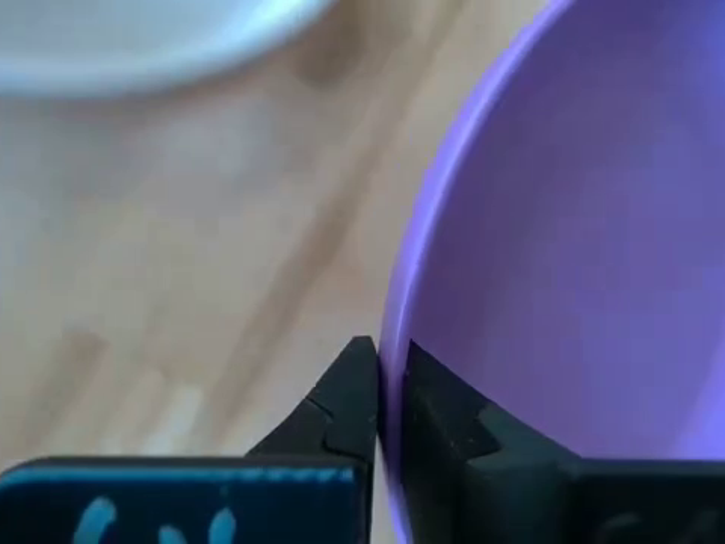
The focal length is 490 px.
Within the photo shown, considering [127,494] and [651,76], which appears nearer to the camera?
[127,494]

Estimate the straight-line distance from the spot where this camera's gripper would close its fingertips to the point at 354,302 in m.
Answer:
0.049

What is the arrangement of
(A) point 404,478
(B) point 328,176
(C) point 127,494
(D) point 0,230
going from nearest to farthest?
1. (C) point 127,494
2. (A) point 404,478
3. (D) point 0,230
4. (B) point 328,176

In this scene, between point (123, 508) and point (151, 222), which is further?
point (151, 222)

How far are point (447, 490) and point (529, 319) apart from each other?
0.075 metres

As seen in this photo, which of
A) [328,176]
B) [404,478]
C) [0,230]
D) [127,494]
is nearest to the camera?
[127,494]

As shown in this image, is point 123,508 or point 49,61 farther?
point 49,61

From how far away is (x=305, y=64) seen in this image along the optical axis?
14.9 centimetres

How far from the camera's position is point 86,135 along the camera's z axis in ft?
0.395

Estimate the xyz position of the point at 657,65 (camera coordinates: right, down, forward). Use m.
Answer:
(0.073, -0.051, 0.123)

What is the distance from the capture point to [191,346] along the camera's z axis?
0.133 metres

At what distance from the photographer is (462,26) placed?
17.7 centimetres

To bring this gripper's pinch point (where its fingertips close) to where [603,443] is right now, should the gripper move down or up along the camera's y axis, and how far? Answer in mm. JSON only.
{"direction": "down", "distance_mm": 31}

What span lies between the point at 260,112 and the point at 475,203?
0.070 meters

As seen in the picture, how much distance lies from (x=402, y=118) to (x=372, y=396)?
4.49 inches

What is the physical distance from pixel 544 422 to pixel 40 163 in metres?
0.148

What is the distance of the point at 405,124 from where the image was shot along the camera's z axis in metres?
0.166

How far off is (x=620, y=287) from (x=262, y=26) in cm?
12.4

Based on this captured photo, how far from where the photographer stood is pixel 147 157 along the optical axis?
0.127 metres

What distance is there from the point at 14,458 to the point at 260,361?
6.4 cm

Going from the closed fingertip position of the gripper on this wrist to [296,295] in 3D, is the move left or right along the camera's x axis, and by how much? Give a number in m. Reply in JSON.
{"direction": "left", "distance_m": 0.026}

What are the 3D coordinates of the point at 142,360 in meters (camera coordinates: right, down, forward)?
(-0.058, 0.023, 0.127)

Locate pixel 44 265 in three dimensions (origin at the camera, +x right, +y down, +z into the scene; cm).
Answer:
(-7.8, -0.2, 11.6)

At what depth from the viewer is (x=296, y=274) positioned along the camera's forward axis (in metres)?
0.147

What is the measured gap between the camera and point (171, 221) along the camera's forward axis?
5.13 inches

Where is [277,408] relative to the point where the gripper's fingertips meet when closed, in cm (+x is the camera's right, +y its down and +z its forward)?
(-3.1, 2.1, 3.5)

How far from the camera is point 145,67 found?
11.6cm
